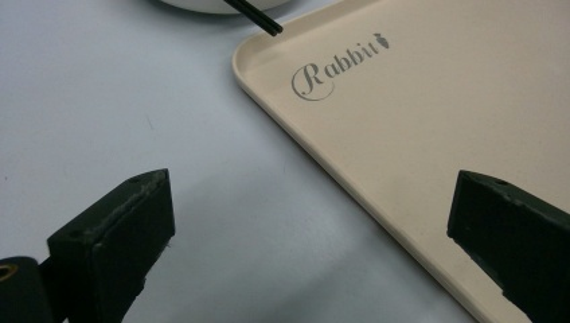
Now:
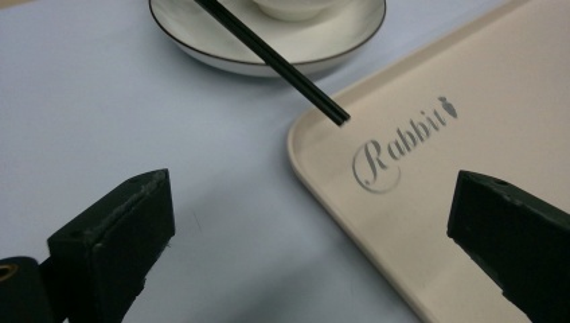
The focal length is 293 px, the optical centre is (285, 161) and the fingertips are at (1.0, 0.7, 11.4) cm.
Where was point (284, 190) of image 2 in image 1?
[229, 100]
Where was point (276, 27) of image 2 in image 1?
out of view
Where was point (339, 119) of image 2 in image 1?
[273, 30]
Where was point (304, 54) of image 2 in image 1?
out of view
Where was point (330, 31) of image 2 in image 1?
out of view
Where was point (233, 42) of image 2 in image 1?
out of view
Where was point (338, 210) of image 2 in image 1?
[276, 110]
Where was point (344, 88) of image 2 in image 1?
[287, 21]
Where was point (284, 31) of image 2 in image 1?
out of view
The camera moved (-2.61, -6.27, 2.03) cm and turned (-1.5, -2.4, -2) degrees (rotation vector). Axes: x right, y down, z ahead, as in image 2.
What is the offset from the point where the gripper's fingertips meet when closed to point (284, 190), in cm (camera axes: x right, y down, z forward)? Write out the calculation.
Match in image 1: (229, 100)
Lens distortion: small
With the camera's turn undone = (229, 100) rotated by (1.5, 2.4, 2) degrees = (244, 91)
Disparity in y = 91 - 190 = -99 px
Pixels from centre = 91 - 161 = -70 px
Depth = (focal length × move down - pixels from centre × move ahead) / disparity = (293 × (-6.27) - (-70) × 2.03) / (-99) = (-1837.11 - (-142.1)) / (-99) = -1695.01 / (-99) = 17.1 cm
Right of the camera = (x - centre x) × depth / focal length = (284 - 285) × 17.1 / 293 = -0.1 cm
Down from the camera = (y - centre y) × depth / focal length = (190 - 161) × 17.1 / 293 = 1.7 cm
Offset = (right, down, depth) - fingertips = (-0.1, 1.7, 17.1) - (1.0, 0.7, 11.4) = (-1.1, 1.0, 5.7) cm
Between the fingers? no
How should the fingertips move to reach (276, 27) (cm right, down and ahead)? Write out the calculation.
Match in image 1: out of view, so can't triangulate
Estimated depth ≈ 23.9 cm
Right of the camera = (x - centre x) × depth / focal length = (276 - 285) × 23.9 / 293 = -0.7 cm
Down from the camera = (y - centre y) × depth / focal length = (27 - 161) × 23.9 / 293 = -10.9 cm
Offset = (right, down, depth) - fingertips = (-0.7, -10.9, 23.9) - (1.0, 0.7, 11.4) = (-1.7, -11.6, 12.5) cm
Between the fingers? no
